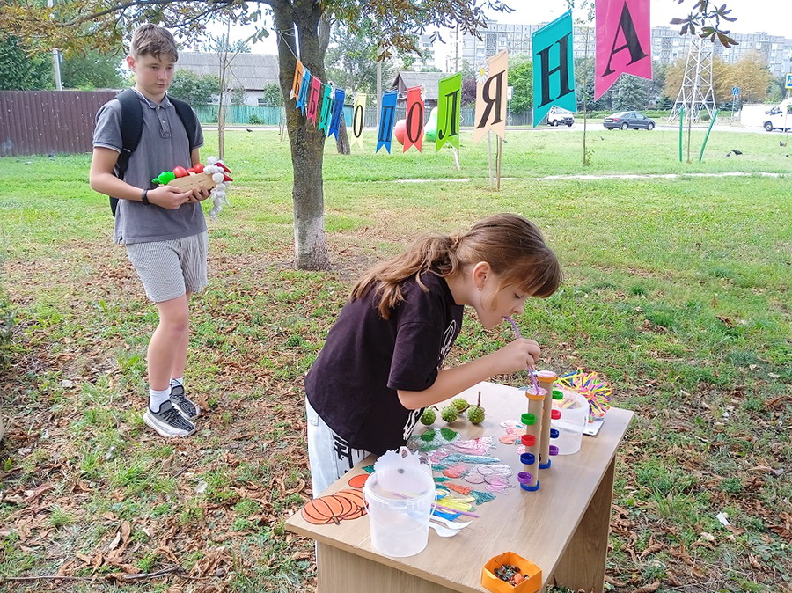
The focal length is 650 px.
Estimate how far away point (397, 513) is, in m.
1.304
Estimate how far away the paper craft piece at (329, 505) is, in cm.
144.7
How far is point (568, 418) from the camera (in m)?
1.837
